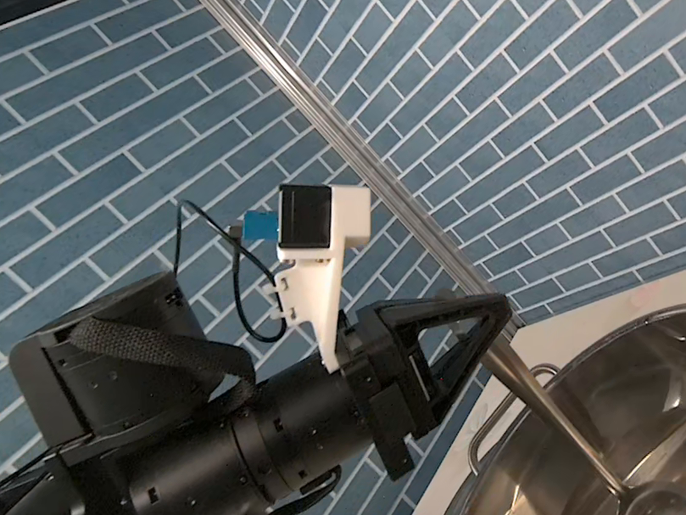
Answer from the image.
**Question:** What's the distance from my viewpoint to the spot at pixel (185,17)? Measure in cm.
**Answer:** 100.7

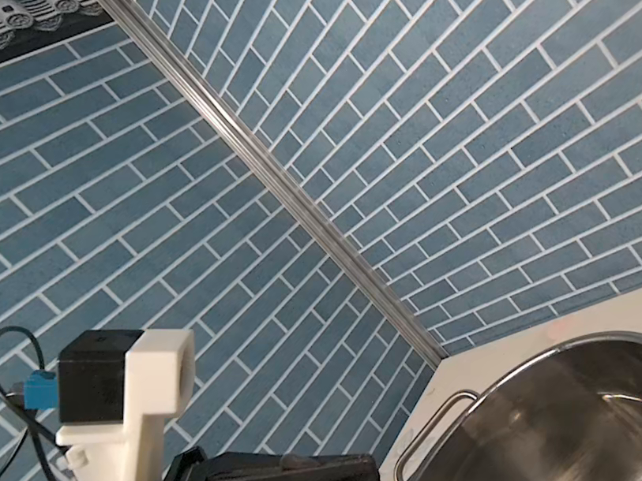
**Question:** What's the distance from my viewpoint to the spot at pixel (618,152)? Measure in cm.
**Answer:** 62.5

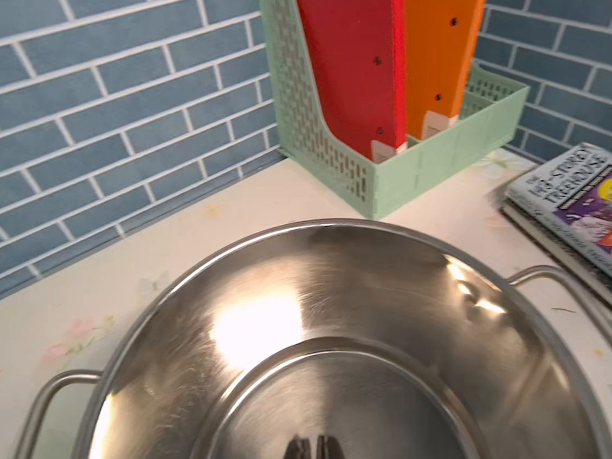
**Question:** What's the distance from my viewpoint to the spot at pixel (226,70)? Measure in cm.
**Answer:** 55.0

